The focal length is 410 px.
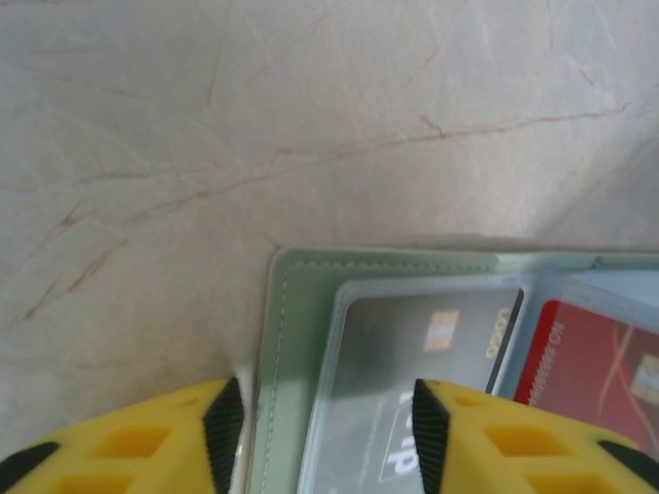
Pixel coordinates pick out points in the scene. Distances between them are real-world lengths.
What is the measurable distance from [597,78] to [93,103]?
11.6cm

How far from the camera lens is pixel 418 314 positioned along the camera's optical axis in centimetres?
9.7

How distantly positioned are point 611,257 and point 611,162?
32 millimetres

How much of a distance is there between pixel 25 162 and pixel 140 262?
24mm

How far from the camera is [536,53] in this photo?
0.09 meters

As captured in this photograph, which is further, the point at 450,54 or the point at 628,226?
the point at 628,226

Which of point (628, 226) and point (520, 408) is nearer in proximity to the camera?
point (520, 408)

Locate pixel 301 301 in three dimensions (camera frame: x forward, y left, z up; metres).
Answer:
(0.088, 0.005, -0.011)

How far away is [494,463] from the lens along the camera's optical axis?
0.06 metres

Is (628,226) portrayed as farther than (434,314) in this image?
Yes

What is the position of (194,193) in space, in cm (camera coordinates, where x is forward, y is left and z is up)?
(7.4, 2.4, 1.0)

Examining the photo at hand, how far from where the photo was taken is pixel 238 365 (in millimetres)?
91

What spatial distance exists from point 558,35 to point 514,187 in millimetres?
36

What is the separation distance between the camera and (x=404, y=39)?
80mm

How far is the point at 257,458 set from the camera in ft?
0.34

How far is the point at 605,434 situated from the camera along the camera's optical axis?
6.4cm

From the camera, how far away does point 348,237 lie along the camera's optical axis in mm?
90

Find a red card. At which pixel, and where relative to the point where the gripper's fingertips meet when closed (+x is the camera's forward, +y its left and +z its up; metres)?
[587,360], offset (0.010, -0.067, 0.006)
